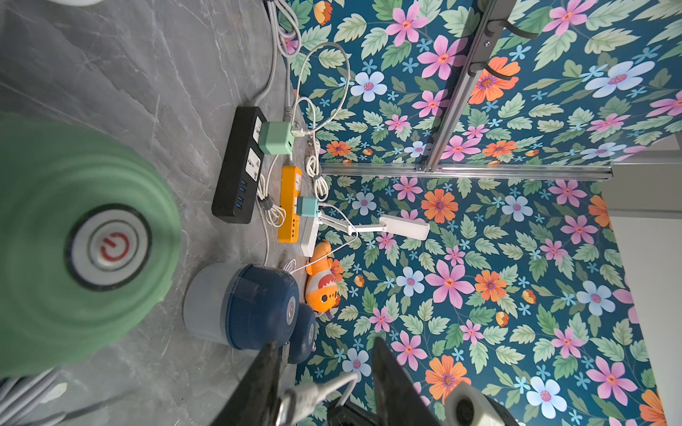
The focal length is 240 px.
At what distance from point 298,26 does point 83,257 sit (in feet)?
1.707

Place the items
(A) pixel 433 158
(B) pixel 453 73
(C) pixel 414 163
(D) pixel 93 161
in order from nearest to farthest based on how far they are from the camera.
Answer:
(D) pixel 93 161
(B) pixel 453 73
(A) pixel 433 158
(C) pixel 414 163

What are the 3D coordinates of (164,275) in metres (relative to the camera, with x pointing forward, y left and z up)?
(0.110, 0.076, -0.026)

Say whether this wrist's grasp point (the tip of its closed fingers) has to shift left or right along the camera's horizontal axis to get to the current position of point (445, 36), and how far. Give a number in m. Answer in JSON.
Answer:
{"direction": "right", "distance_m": 0.223}

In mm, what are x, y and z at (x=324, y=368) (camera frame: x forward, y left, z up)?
(769, 16, -464)

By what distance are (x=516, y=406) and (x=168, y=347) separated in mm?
870

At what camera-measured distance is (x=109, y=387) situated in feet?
0.636

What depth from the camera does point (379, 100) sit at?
0.615m

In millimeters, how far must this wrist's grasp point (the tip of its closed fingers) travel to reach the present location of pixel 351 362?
774

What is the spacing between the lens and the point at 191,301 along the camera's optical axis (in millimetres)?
263

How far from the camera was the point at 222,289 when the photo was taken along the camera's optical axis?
10.23 inches

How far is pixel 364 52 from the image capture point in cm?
49.7

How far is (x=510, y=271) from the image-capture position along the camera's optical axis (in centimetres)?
75.5

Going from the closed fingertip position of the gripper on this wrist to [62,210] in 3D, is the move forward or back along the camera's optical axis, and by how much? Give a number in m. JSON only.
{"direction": "back", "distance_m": 0.023}

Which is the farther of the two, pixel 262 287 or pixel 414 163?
pixel 414 163

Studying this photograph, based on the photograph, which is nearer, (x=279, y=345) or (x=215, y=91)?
(x=279, y=345)

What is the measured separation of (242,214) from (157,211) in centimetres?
22.1

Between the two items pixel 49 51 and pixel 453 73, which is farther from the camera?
pixel 453 73

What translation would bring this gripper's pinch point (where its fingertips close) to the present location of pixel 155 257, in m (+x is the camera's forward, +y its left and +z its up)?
(0.009, 0.076, 0.033)

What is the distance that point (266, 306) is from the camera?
24.5 centimetres

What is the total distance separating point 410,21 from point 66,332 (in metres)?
0.564

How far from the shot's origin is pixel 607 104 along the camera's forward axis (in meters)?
0.532

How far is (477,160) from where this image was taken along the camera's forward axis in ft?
2.573

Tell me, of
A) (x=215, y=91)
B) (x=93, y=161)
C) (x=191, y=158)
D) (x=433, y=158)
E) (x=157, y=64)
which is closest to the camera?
(x=93, y=161)

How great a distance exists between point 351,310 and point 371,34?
71.8cm

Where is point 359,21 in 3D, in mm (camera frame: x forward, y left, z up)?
(442, -55, 337)

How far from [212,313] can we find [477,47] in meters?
0.573
